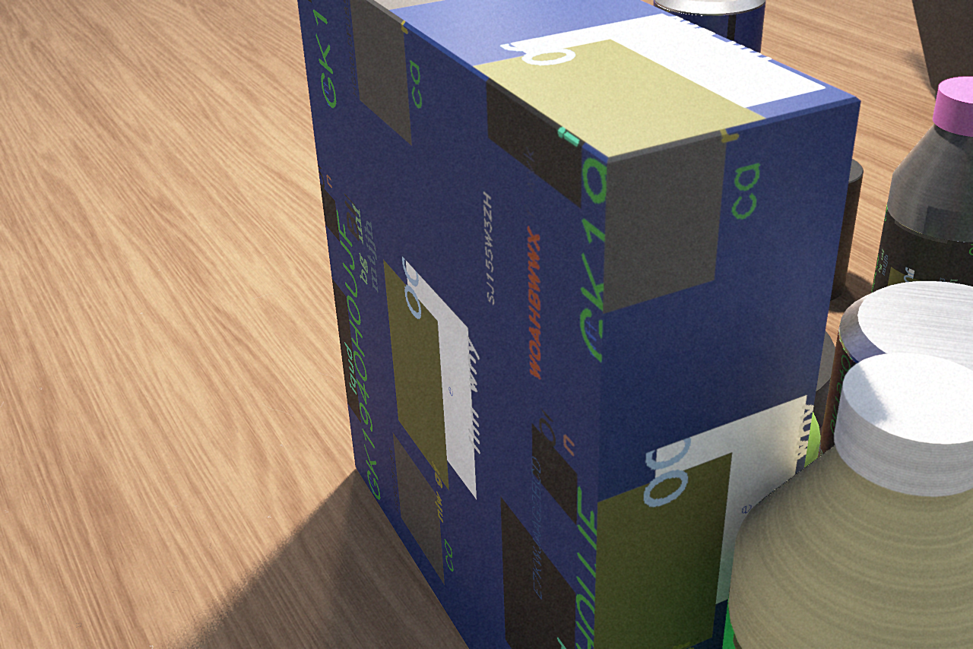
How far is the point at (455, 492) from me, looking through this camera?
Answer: 333 mm.
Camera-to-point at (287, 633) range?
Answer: 375 mm.
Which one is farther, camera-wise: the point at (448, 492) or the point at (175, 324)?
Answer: The point at (175, 324).
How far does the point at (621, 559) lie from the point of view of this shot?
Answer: 255 mm.
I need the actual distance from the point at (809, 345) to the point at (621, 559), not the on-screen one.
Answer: 65 mm.
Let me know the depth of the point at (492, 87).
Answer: 233 mm.
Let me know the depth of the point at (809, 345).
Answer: 249 mm.
